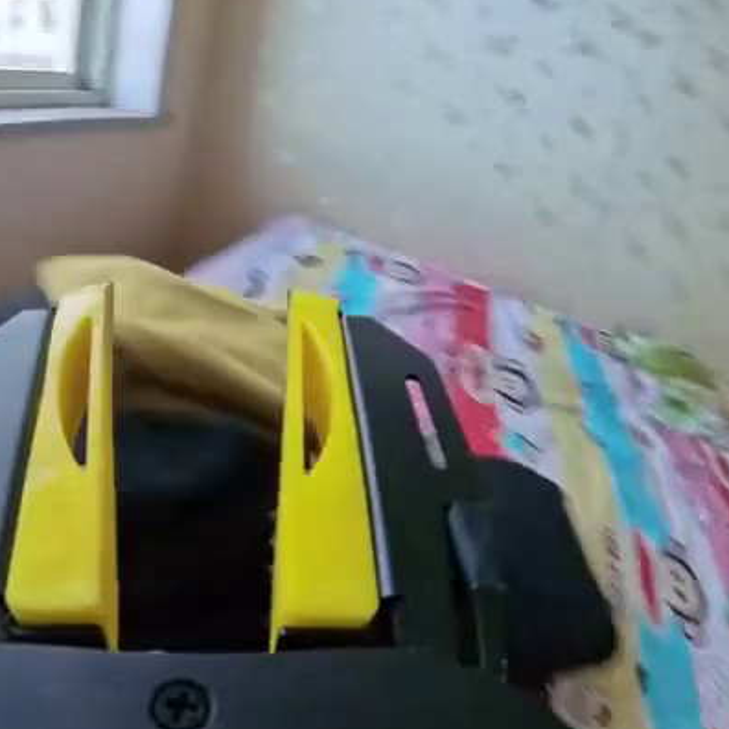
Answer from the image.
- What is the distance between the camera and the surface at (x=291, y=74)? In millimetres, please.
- 1611 millimetres
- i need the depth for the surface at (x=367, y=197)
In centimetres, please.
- 174.6 centimetres
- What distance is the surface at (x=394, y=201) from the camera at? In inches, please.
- 67.9 inches
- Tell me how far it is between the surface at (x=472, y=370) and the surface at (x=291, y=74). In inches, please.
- 46.0 inches
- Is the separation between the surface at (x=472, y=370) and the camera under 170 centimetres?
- Yes
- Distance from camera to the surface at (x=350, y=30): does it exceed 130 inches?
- No
